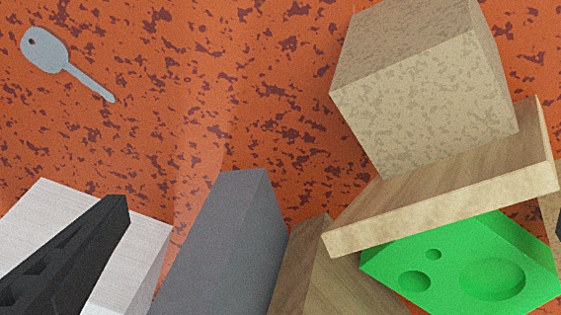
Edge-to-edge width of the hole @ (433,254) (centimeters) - 1.0 centimetres
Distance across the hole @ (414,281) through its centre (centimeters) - 2.1 centimetres
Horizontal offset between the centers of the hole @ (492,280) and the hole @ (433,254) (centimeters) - 4.1 centimetres
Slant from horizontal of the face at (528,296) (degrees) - 0 degrees
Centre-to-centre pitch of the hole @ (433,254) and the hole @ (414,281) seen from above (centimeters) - 2.7 centimetres
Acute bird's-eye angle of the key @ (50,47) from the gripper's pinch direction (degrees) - 41 degrees
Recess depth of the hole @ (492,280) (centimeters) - 0.7 centimetres
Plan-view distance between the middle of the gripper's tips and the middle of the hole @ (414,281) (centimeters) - 18.5 centimetres
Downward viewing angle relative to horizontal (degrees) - 51 degrees
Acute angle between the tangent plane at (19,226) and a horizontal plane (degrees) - 90 degrees
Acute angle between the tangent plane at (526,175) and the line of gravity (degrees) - 65 degrees
